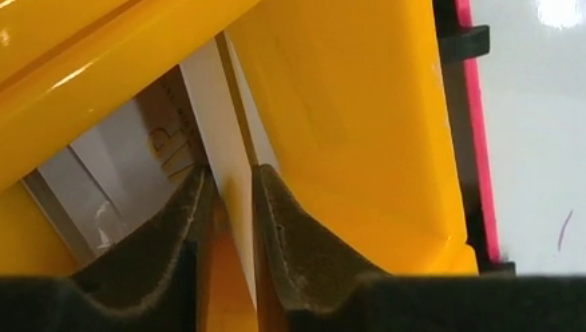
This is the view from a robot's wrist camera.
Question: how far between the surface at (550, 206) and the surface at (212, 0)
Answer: 28.2cm.

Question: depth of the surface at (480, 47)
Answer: 25.3cm.

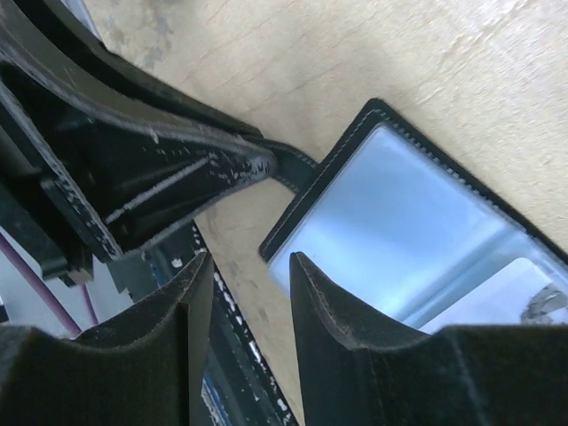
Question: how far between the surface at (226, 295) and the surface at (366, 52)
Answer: 16.6cm.

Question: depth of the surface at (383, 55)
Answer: 16.8cm.

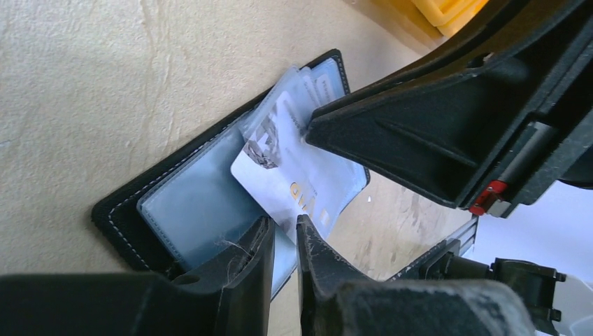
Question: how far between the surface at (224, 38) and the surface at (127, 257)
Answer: 9.6cm.

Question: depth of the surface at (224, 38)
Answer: 12.9cm.

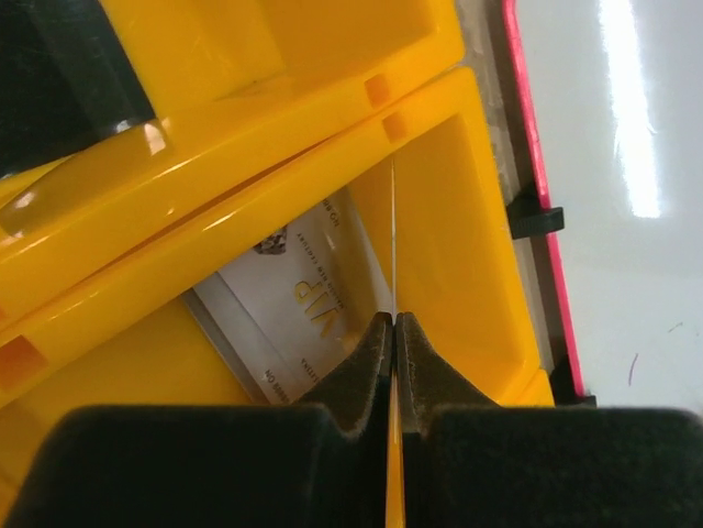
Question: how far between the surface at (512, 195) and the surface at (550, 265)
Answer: 5.4cm.

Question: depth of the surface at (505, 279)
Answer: 15.9cm.

